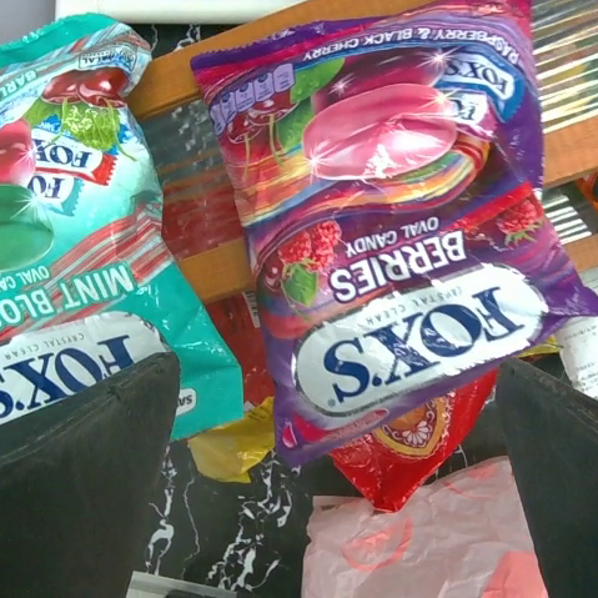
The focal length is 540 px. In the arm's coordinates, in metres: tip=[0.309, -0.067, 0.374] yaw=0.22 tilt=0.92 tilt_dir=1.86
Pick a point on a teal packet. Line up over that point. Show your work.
Teal packet: pixel (50, 297)
Going straight down, the gripper lands at: (345, 359)
Error right in the image: about -0.106 m
Error up in the image: about 0.022 m
Image right, in the arm's axes = (cos(yaw), sin(yaw)) = (cos(0.22), sin(0.22)) = (0.976, 0.218)
Image up, in the arm's axes = (-sin(yaw), cos(yaw)) = (-0.218, 0.976)
Move = error right * image right + error up * image up = -0.106 * (0.976, 0.218) + 0.022 * (-0.218, 0.976) = (-0.108, -0.002) m
Target = tip + move = (0.309, -0.067) + (-0.108, -0.002) = (0.201, -0.069) m
Distance to move = sqrt((-0.108)^2 + (-0.002)^2) = 0.108 m
Lined up already (within 0.02 m)? 0.108 >= 0.02, so no
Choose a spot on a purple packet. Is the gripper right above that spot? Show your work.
Purple packet: pixel (377, 111)
Going straight down, the gripper lands at: (345, 359)
Error right in the image: about 0.011 m
Error up in the image: about 0.082 m
Image right, in the arm's axes = (cos(yaw), sin(yaw)) = (cos(0.22), sin(0.22)) = (0.976, 0.218)
Image up, in the arm's axes = (-sin(yaw), cos(yaw)) = (-0.218, 0.976)
Move = error right * image right + error up * image up = 0.011 * (0.976, 0.218) + 0.082 * (-0.218, 0.976) = (-0.007, 0.082) m
Target = tip + move = (0.309, -0.067) + (-0.007, 0.082) = (0.302, 0.015) m
Distance to move = sqrt((-0.007)^2 + 0.082^2) = 0.082 m
Lined up (within 0.02 m)? 0.082 >= 0.02, so no
